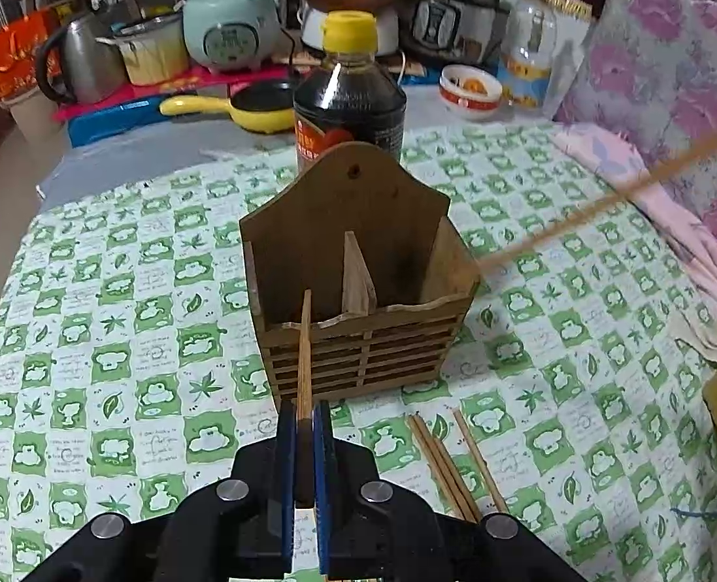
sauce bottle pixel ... (349, 96)
